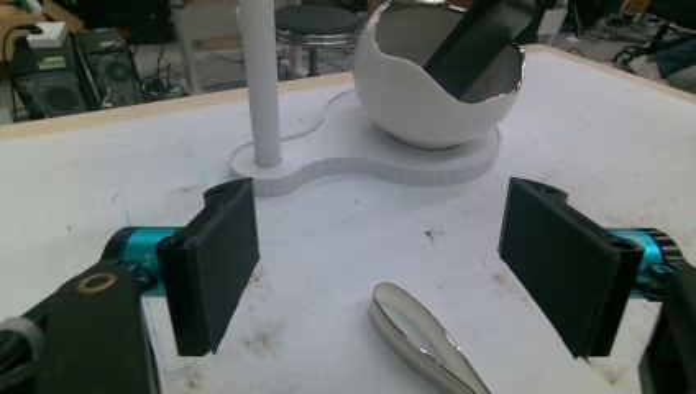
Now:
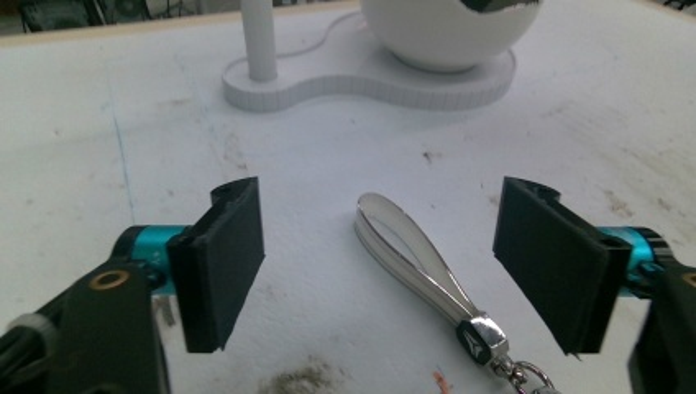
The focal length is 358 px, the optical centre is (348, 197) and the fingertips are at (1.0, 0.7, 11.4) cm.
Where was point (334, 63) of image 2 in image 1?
[334, 144]
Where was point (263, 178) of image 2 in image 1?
[276, 266]
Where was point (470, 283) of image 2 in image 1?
[485, 368]
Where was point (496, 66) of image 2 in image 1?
[483, 140]
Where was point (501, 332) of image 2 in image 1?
out of view
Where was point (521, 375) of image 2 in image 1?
out of view
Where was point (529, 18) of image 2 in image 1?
[511, 102]
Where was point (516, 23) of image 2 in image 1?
[500, 107]
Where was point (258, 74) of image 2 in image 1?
[264, 159]
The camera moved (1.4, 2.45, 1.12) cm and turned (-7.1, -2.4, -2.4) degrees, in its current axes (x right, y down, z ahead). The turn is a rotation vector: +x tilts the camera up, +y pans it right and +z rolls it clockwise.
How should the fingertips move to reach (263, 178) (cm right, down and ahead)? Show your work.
Same point in image 1: (276, 266)
Lens distortion: small
Without the rotation = (276, 266) rotated by (7.1, 2.4, 2.4) degrees = (291, 218)
Parallax in y = 218 - 178 = 40 px
Pixels from centre = 218 - 197 = 21 px
Depth = (focal length * move down - pixels from centre * move ahead) / parallax = (358 * 2.45 - 21 * 1.12) / 40 = (877.1 - 23.52) / 40 = 853.58 / 40 = 21.3 cm
Right of the camera = (x - centre x) * depth / focal length = (263 - 348) * 21.3 / 358 = -5.1 cm
Down from the camera = (y - centre y) * depth / focal length = (178 - 197) * 21.3 / 358 = -1.1 cm
From the fingertips = (right, down, depth) - fingertips = (-5.1, -1.1, 21.3) - (1.0, 0.7, 11.4) = (-6.1, -1.8, 9.9) cm
Between the fingers? no
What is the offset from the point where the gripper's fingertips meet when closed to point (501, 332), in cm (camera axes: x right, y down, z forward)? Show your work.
Same point in image 1: out of view, so can't triangulate
Estimated depth ≈ 13.9 cm
Right of the camera = (x - centre x) * depth / focal length = (501 - 348) * 13.9 / 358 = 5.9 cm
Down from the camera = (y - centre y) * depth / focal length = (332 - 197) * 13.9 / 358 = 5.2 cm
From the fingertips = (right, down, depth) - fingertips = (5.9, 5.2, 13.9) - (1.0, 0.7, 11.4) = (4.9, 4.5, 2.5) cm
Between the fingers? no
